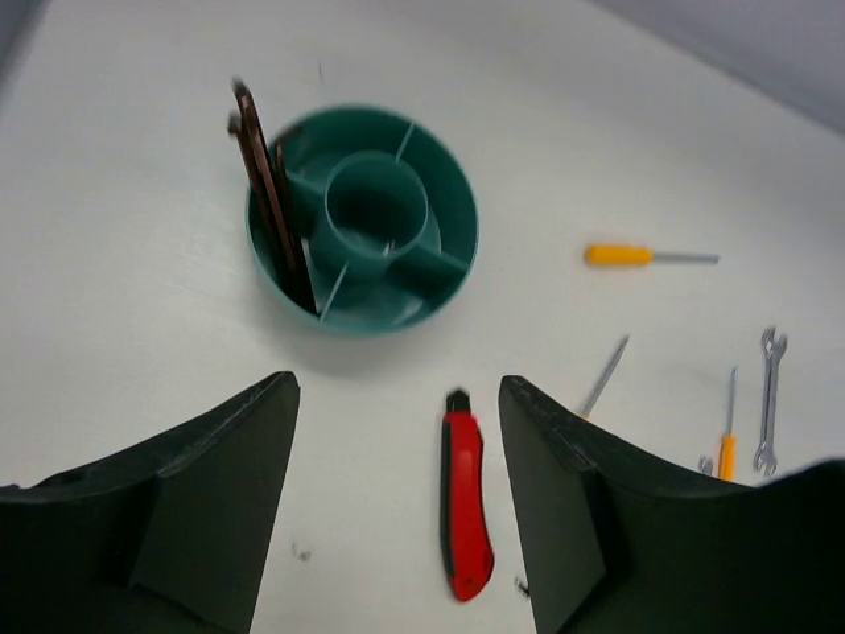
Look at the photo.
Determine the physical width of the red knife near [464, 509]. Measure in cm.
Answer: approx. 3.2cm
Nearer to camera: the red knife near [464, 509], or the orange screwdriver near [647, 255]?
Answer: the red knife
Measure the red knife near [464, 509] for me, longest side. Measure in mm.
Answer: approx. 157mm
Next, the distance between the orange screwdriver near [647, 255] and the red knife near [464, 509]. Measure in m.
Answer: approx. 0.285m
